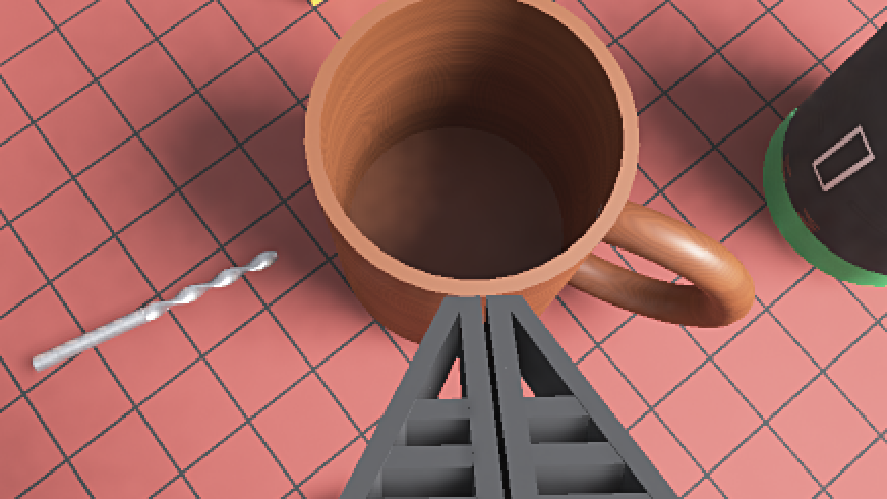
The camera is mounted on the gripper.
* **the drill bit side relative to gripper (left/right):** left
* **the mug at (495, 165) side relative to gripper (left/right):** right
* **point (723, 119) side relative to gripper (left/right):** right
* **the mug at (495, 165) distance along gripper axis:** 136 mm
